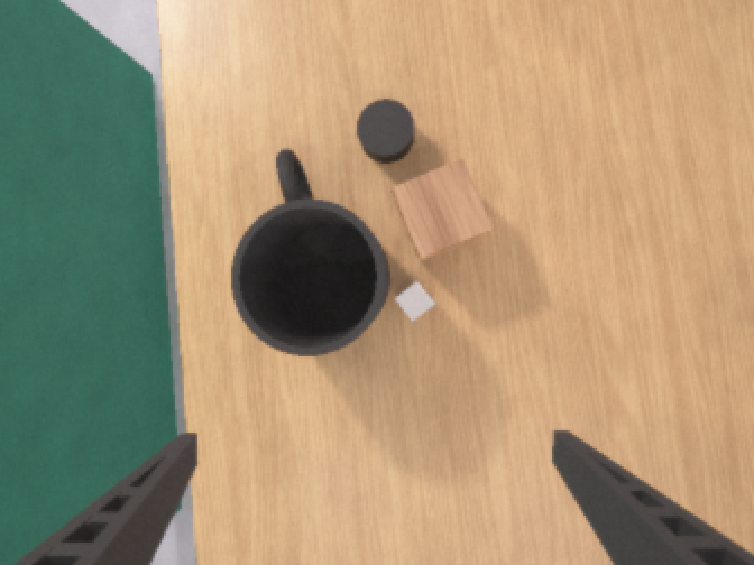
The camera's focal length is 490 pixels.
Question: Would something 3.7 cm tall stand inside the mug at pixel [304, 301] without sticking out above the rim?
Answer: Yep.

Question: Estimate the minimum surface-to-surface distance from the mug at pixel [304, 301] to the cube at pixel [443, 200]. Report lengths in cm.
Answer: 1.9 cm.

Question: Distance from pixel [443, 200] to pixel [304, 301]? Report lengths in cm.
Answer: 12.1 cm.

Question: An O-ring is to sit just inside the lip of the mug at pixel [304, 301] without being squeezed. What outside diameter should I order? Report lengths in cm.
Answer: 7.5 cm.

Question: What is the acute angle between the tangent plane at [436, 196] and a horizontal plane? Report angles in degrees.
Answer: 0 deg.

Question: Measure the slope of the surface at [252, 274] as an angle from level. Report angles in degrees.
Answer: 89 deg.

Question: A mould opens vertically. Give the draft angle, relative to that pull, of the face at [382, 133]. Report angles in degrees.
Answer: 90 deg.

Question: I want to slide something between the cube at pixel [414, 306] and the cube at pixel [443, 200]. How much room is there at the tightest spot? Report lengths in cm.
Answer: 1.4 cm.

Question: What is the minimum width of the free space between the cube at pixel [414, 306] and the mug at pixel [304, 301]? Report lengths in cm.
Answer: 0.5 cm.

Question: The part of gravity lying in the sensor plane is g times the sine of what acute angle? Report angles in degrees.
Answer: 4 deg.

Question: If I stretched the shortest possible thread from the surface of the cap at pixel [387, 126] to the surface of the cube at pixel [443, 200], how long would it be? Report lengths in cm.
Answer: 2.5 cm.

